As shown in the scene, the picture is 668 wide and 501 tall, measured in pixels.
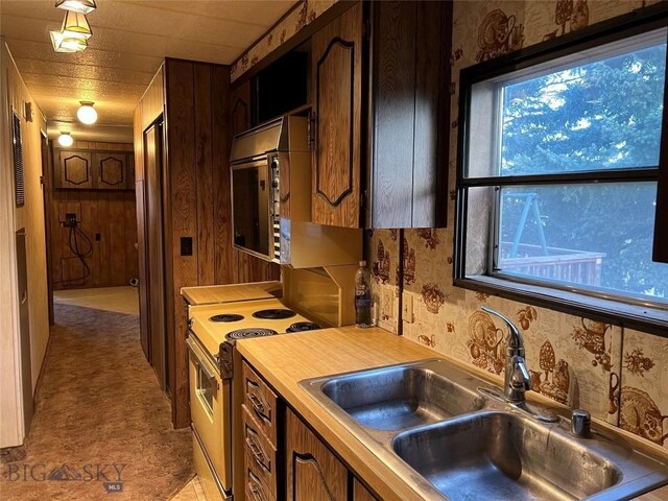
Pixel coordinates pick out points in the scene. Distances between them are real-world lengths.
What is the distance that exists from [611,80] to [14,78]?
3.34 m

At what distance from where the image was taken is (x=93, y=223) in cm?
803

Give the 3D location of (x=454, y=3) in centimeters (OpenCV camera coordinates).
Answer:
(40, -82, 168)

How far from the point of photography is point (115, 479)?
2633mm

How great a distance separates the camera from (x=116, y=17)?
2.38 metres

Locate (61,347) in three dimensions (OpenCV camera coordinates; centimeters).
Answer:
(-265, 94, 489)

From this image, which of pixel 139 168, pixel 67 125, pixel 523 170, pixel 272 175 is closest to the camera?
pixel 523 170

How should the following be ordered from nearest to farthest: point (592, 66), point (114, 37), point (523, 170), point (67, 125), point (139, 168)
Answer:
1. point (592, 66)
2. point (523, 170)
3. point (114, 37)
4. point (139, 168)
5. point (67, 125)

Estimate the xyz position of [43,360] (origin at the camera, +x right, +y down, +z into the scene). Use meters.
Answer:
(-2.47, 0.94, 4.29)

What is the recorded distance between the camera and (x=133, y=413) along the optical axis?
343 cm

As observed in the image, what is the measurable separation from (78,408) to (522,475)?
3.18 m

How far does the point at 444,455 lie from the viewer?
133 cm

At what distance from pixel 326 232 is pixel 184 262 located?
4.40ft

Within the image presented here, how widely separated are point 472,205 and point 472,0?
25.7 inches

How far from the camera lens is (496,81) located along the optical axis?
1633mm

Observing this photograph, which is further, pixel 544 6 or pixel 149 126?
pixel 149 126

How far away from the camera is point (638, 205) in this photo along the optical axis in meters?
1.28

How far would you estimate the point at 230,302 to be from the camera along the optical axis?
109 inches

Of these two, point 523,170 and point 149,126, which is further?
point 149,126

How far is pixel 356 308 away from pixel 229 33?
5.25 ft

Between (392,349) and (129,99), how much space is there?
3466 millimetres

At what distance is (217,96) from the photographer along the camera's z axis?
318cm

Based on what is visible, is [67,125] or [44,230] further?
[67,125]
